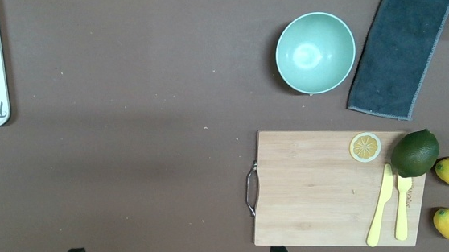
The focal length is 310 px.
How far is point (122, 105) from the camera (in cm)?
59.7
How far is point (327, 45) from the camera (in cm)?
54.9
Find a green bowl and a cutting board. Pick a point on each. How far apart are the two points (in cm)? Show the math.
Green bowl: pixel (316, 44), depth: about 55.5 cm
Cutting board: pixel (319, 194), depth: about 61.0 cm
Offset across the image: about 27.9 cm
Depth offset = 61.0 - 55.5 = 5.5 cm
Distance = sqrt(offset across the image^2 + depth offset^2) = sqrt(27.9^2 + 5.5^2) = 28.4 cm
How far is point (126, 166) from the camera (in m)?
0.62
